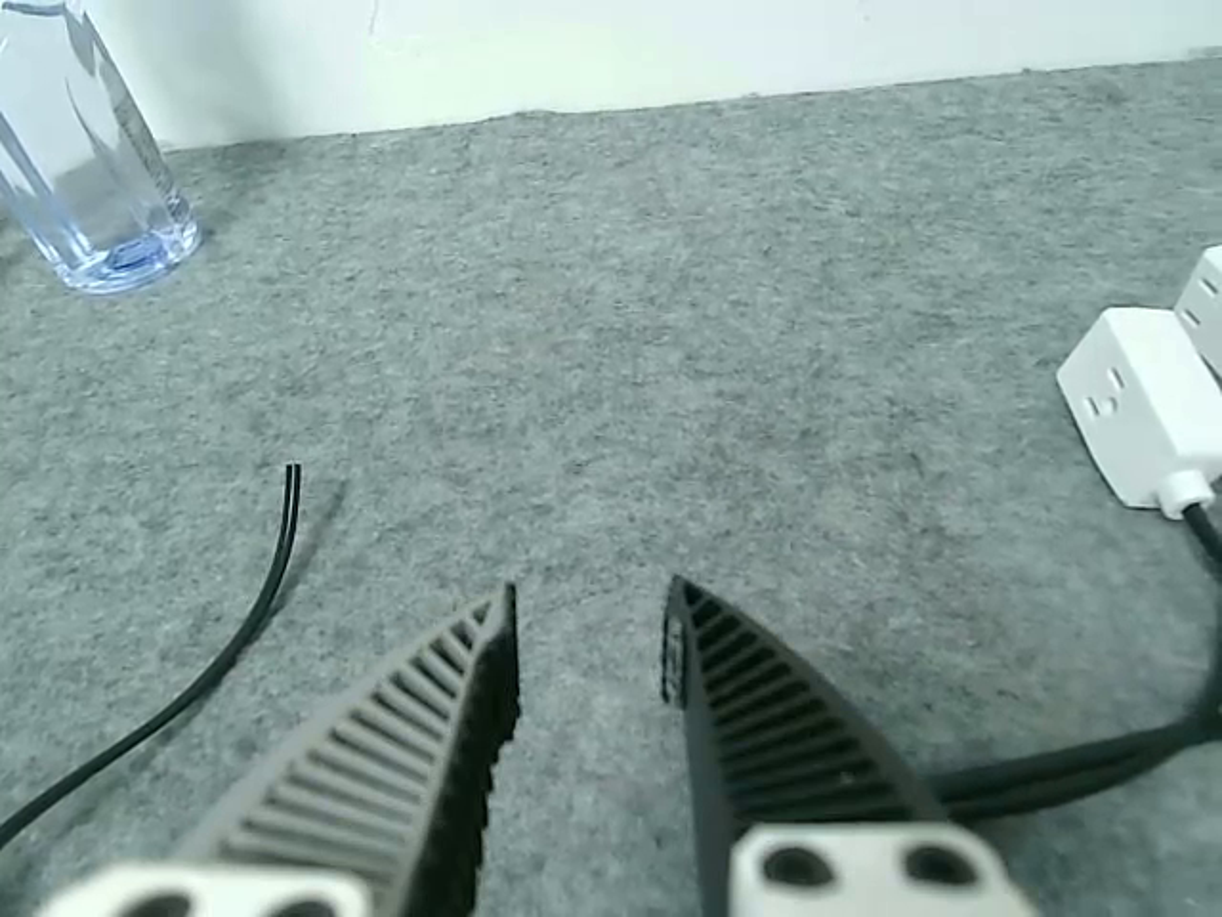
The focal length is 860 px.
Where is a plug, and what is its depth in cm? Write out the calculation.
Location: (1142, 400)
Endpoints: (1098, 319), (1200, 503)
Span in the image = √((1200 − 1098)² + (503 − 319)²) = 210 px
True span ≈ 5.6 cm
Distance from the camera = focal length × true span / span in the image = 860 × 5.6 / 210 = 22.9 cm
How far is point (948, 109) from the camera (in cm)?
38.4
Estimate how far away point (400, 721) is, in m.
0.10
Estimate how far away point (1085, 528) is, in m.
0.23
